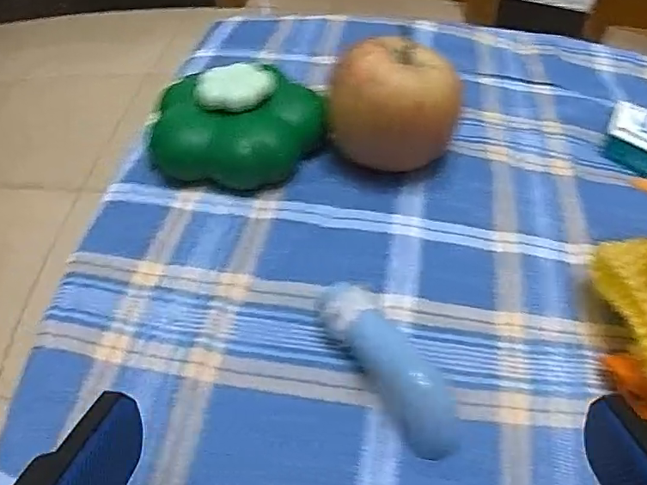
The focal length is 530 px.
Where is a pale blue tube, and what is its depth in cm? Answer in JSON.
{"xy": [414, 391], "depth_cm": 16.4}
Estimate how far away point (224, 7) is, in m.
1.71
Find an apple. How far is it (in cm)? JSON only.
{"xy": [395, 93], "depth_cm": 23.0}
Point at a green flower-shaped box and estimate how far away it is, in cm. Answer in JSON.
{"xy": [247, 150], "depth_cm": 23.7}
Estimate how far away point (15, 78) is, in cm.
136.0
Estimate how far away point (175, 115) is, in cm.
24.5
